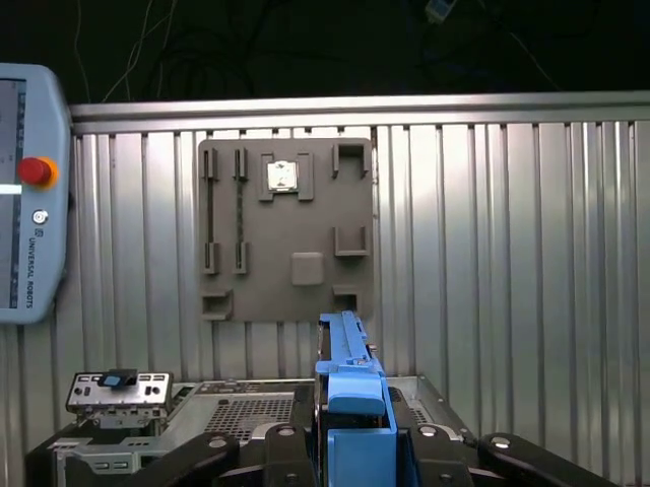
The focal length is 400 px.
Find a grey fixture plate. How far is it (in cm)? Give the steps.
Position in the image: (285, 228)
Endpoints: (286, 139), (286, 321)
Size in pixels = 321 − 139 = 182 px
Real size ≈ 21.7 cm
Depth = focal length × real size / size in pixels = 400 × 21.7 / 182 = 47.7 cm
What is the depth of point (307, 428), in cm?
11.8
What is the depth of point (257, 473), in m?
0.10
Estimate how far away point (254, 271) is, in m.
0.48
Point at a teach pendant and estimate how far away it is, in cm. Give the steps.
Position in the image: (30, 194)
Endpoints: (35, 65), (35, 322)
Size in pixels = 322 − 65 = 257 px
Real size ≈ 29.1 cm
Depth = focal length × real size / size in pixels = 400 × 29.1 / 257 = 45.3 cm
